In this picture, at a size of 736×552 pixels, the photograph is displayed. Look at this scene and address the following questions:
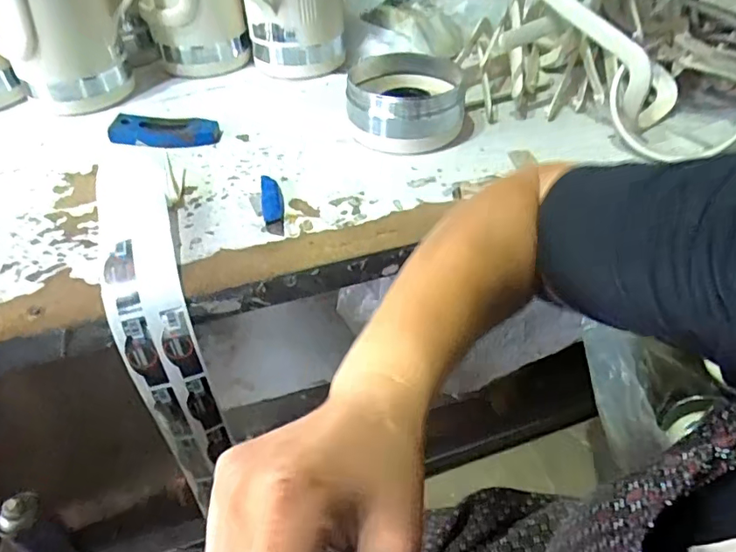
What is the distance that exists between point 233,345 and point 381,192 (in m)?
0.577

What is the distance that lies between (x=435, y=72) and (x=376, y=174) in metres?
0.213

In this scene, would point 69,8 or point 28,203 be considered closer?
point 28,203

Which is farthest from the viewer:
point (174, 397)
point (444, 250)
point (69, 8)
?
point (69, 8)

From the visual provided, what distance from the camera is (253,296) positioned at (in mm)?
544

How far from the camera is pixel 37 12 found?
710 millimetres

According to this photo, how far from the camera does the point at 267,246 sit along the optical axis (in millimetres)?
560

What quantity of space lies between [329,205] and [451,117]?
19.9cm

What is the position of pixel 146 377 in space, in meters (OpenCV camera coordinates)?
(-0.223, 0.103, 0.539)

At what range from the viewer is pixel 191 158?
26.99 inches

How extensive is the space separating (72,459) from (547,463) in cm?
97.9

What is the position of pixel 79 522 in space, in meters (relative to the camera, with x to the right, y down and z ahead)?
(-0.464, 0.396, 0.859)

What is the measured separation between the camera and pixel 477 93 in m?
0.848

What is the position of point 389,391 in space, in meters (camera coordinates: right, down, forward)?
(0.010, 0.053, 0.243)

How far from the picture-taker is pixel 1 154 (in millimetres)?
715

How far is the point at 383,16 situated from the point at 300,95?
25.9cm

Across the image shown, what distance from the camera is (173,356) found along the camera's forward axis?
0.532 metres

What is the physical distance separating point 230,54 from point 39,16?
10.77 inches

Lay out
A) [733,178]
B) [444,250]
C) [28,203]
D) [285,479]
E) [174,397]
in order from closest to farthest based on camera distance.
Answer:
[285,479] < [733,178] < [444,250] < [174,397] < [28,203]

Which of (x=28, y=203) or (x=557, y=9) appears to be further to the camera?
(x=557, y=9)

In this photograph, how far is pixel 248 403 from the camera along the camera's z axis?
3.266ft

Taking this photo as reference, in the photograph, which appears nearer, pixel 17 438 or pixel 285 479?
pixel 285 479

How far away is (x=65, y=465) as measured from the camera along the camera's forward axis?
1141 millimetres
